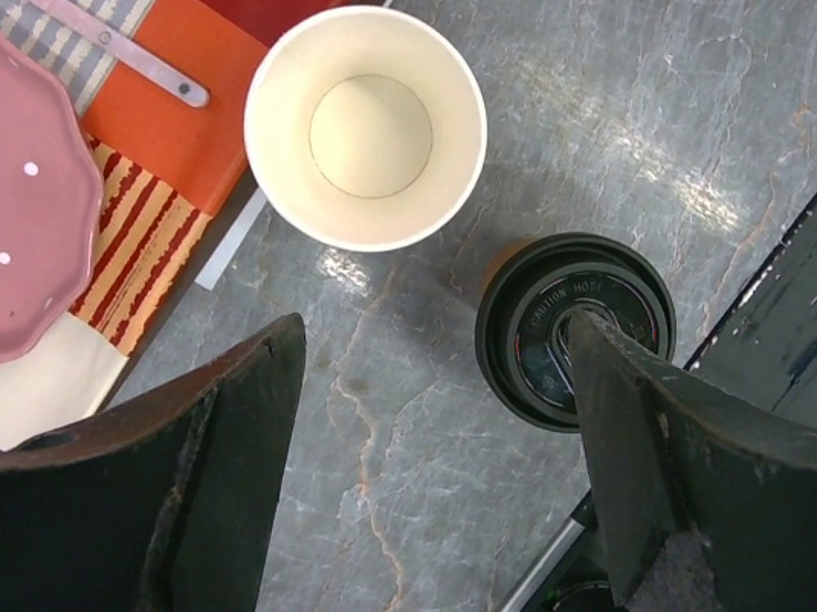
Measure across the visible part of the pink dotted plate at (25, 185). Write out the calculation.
Physical span ~ 15.2 cm
Opposite edges: (24, 54), (24, 353)
Span in the image = 353 - 54 = 299 px
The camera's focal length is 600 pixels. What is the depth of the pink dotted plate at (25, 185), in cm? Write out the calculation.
Depth = focal length * physical span / span in the image = 600 * 15.2 / 299 = 30.5 cm
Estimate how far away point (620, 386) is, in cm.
10.8
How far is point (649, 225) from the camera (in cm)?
35.5
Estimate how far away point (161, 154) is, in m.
0.322
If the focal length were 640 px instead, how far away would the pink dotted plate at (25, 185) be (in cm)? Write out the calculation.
Depth = focal length * physical span / span in the image = 640 * 15.2 / 299 = 32.5 cm
